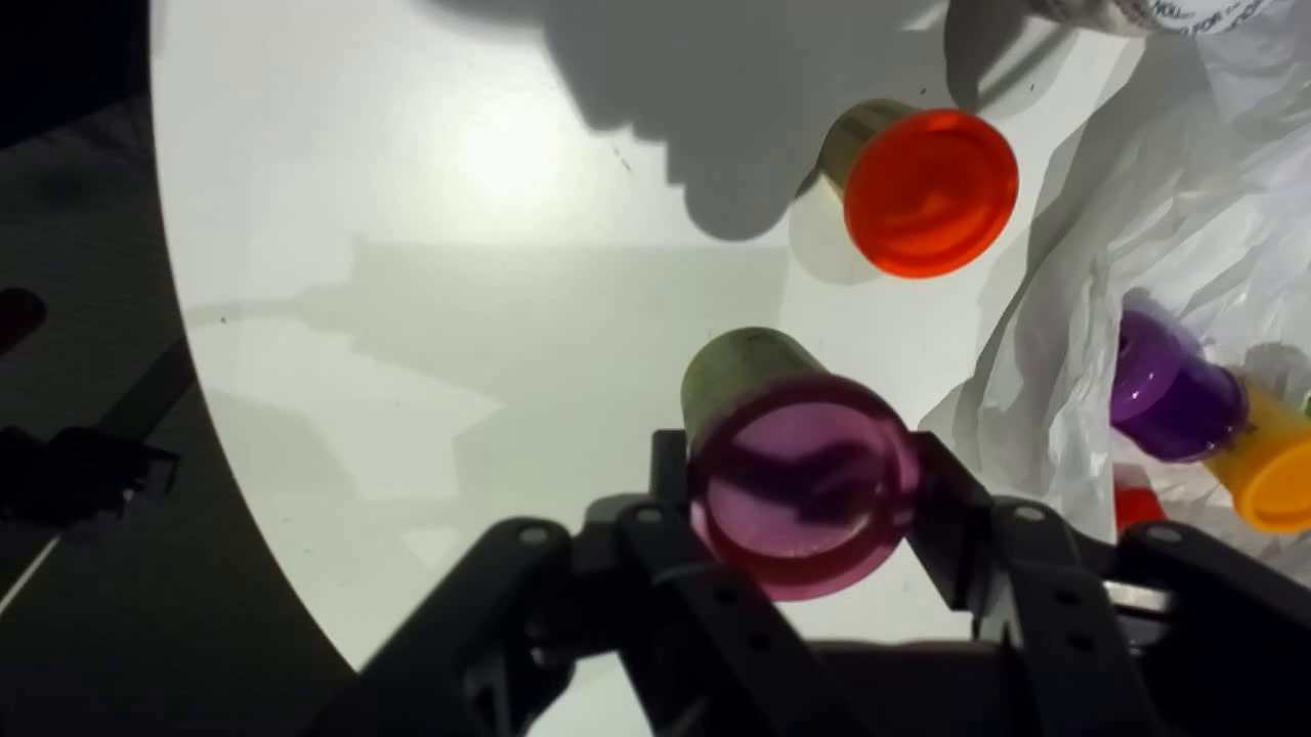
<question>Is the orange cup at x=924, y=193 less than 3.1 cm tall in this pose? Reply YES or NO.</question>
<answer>NO</answer>
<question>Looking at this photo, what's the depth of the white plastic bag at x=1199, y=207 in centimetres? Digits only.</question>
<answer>22.7</answer>
